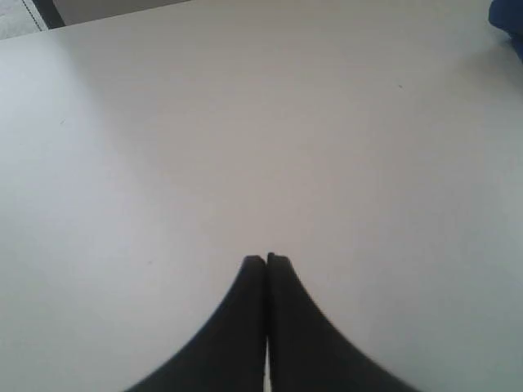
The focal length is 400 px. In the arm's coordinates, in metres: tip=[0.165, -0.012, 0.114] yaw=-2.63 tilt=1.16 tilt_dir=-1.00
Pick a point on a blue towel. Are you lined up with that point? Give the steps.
Blue towel: pixel (505, 15)
Where the gripper would land, going straight down: below the image
Offset right in the image ≈ 0.219 m
Offset up in the image ≈ 0.318 m
Image right, in the arm's axes = (cos(yaw), sin(yaw)) = (cos(-2.63), sin(-2.63)) = (-0.872, -0.490)
Image up, in the arm's axes = (-sin(yaw), cos(yaw)) = (0.490, -0.872)
Move = offset right × image right + offset up × image up = 0.219 × (-0.872, -0.490) + 0.318 × (0.490, -0.872) = (-0.035, -0.385) m
Target = tip + move = (0.165, -0.012) + (-0.035, -0.385) = (0.130, -0.397) m
Distance to move = √((-0.035)² + (-0.385)²) = 0.387 m
Lined up (within 0.02 m)? 0.387 ≥ 0.02, so no
